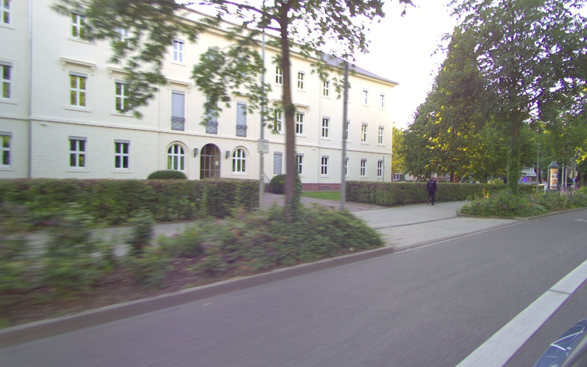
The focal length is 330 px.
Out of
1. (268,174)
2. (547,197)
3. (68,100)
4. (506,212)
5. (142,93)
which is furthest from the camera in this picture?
(268,174)

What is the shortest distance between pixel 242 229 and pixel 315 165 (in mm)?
28453

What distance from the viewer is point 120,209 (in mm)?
10243

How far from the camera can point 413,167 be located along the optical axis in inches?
1238

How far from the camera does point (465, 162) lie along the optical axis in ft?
92.1

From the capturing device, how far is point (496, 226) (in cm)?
1130

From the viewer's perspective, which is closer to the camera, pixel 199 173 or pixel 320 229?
pixel 320 229

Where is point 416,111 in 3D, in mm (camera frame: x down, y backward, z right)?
(-6517, -31047, 11611)

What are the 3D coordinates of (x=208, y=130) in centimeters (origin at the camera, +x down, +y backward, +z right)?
(-421, -2747, -707)

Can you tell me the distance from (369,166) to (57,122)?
30386 millimetres

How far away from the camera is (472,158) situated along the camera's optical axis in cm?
2755

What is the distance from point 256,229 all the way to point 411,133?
28.3 metres

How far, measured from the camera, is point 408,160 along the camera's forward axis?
33434 mm

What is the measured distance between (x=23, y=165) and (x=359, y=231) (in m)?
22.7

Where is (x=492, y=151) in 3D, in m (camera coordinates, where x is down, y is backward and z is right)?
(-2.65, -28.53, 17.30)

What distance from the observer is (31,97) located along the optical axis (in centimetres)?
2043

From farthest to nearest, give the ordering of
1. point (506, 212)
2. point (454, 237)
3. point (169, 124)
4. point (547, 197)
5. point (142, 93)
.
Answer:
1. point (169, 124)
2. point (547, 197)
3. point (506, 212)
4. point (454, 237)
5. point (142, 93)

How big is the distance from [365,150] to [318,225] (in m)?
33.4

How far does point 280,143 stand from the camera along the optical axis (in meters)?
31.6

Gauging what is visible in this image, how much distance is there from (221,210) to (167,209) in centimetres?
189

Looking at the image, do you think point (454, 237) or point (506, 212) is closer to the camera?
point (454, 237)

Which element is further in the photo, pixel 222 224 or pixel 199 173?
pixel 199 173

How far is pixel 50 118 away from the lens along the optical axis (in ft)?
68.7
